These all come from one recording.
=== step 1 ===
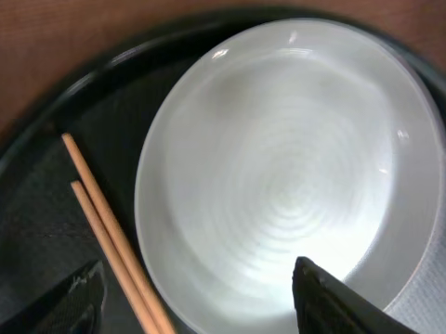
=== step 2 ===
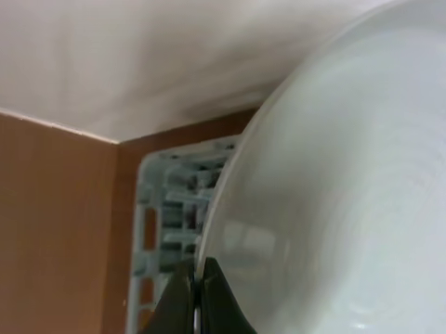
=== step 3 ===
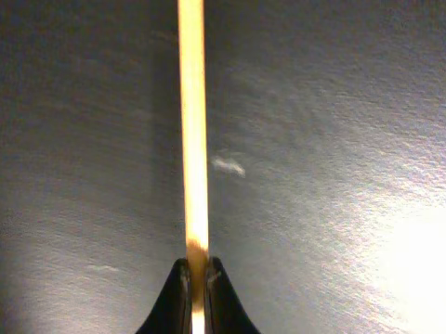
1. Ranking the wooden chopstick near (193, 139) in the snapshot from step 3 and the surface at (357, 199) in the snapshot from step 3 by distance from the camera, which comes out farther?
The more distant is the surface at (357, 199) in the snapshot from step 3.
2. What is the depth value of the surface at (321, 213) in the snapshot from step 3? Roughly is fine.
10 centimetres, roughly.
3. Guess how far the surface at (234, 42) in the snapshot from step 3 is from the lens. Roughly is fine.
The camera is 9 centimetres from the surface at (234, 42) in the snapshot from step 3.
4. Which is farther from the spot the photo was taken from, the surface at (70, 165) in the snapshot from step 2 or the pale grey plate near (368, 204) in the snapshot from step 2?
The more distant is the surface at (70, 165) in the snapshot from step 2.
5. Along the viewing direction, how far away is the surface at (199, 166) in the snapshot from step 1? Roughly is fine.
It's about 17 centimetres away.
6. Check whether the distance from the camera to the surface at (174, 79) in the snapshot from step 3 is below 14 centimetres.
Yes
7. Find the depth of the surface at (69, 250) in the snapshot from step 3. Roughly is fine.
The camera is 10 centimetres from the surface at (69, 250) in the snapshot from step 3.
